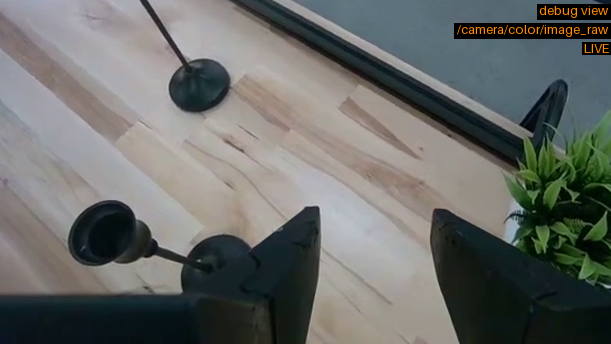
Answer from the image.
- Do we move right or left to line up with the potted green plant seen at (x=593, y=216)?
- Right.
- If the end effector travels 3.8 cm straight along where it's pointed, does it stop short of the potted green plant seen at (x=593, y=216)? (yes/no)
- Yes.
